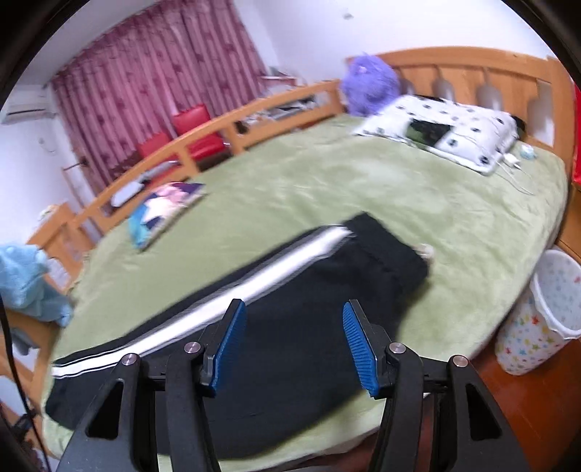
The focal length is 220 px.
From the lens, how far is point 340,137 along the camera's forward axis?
91.3 cm

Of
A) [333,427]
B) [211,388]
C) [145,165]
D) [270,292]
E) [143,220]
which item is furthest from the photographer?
[145,165]

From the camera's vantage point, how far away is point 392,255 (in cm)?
26.2

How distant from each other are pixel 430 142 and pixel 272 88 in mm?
1745

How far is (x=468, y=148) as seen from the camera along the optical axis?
43.2 cm

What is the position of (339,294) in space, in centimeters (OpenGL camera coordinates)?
(5.8, -6.0, -28.3)

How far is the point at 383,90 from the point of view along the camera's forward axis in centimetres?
84.7

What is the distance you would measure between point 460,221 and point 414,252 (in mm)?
177

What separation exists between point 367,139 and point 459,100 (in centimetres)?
51.6

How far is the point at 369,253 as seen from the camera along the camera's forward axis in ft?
0.911

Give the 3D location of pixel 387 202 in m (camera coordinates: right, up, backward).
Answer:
(0.195, 0.096, -0.440)

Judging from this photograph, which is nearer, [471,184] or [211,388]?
[211,388]

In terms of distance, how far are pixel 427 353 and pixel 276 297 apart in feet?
0.711

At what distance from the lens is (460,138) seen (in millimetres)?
457

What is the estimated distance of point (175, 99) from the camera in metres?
1.704

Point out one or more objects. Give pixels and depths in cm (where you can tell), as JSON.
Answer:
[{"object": "patterned bin", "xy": [541, 312]}, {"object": "spotted pillow", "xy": [470, 134], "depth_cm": 43.4}, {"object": "purple plush toy", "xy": [366, 83], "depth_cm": 85.8}]

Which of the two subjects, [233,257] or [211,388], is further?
[233,257]

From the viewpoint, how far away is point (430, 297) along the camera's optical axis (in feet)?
0.844
